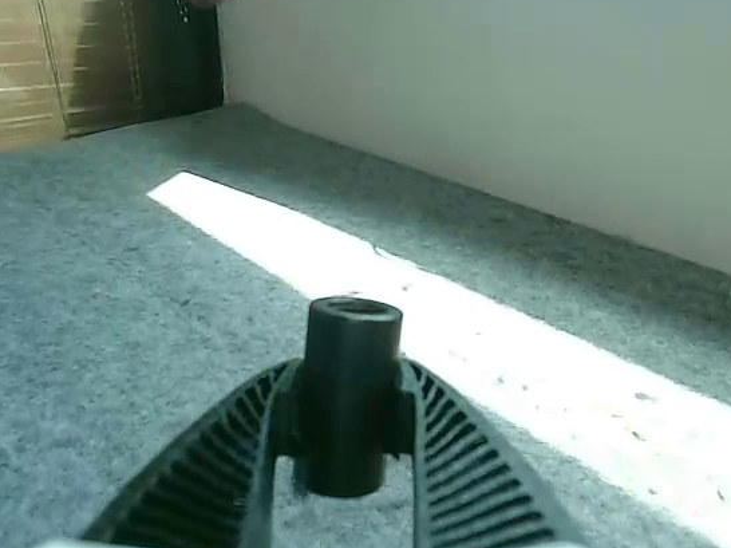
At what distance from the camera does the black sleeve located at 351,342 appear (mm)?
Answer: 117
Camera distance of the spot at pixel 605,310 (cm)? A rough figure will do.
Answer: 39
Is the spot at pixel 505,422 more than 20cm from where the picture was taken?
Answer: yep
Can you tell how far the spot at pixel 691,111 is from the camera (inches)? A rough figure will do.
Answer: 16
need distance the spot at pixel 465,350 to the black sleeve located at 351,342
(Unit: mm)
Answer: 247
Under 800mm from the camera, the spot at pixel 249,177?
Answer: yep
